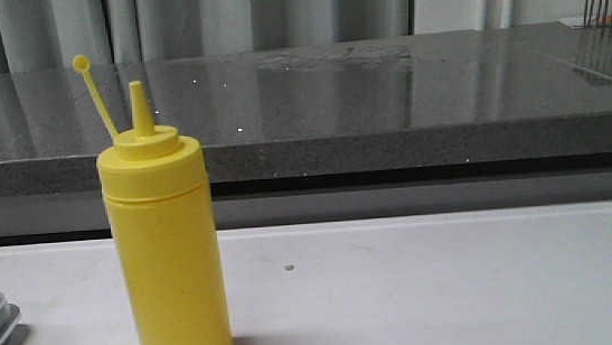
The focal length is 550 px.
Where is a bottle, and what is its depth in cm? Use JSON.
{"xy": [153, 175], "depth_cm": 29.8}
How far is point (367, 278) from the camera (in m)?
0.483
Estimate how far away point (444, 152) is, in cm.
54.7
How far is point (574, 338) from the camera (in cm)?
38.6
